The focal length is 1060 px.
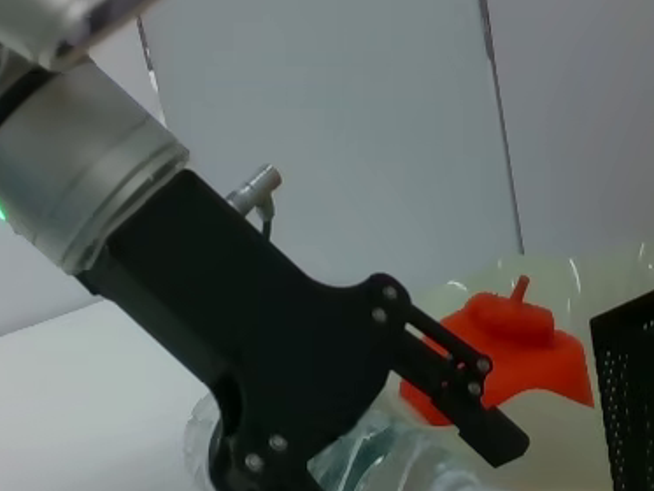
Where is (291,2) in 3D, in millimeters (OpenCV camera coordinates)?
(-25, -173, 755)

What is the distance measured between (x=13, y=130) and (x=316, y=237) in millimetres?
519

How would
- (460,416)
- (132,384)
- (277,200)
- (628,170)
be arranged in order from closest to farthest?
1. (460,416)
2. (628,170)
3. (132,384)
4. (277,200)

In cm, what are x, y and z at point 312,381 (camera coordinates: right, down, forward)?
(-0.4, 4.0, 31.2)

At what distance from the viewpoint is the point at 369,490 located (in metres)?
0.379

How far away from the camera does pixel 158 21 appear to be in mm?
910

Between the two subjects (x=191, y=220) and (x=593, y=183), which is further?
(x=593, y=183)

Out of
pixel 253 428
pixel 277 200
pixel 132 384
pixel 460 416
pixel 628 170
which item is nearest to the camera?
pixel 253 428

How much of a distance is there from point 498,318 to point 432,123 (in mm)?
228

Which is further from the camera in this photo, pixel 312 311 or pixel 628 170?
pixel 628 170

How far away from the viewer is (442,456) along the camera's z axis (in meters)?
0.382

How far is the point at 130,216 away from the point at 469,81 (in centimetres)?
37.2

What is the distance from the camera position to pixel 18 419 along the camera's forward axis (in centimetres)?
66.5

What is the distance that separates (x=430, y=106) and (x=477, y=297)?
21.6cm

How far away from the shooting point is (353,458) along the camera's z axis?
0.391 metres

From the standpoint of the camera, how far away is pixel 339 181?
773mm

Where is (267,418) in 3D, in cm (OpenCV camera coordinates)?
(-1.7, 5.0, 30.8)

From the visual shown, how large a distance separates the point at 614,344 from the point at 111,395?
0.438m

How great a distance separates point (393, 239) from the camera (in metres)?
0.741

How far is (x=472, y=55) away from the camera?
630 mm

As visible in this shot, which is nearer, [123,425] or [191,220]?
[191,220]

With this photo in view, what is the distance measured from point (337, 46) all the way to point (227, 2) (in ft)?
0.439

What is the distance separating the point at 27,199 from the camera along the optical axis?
309 millimetres
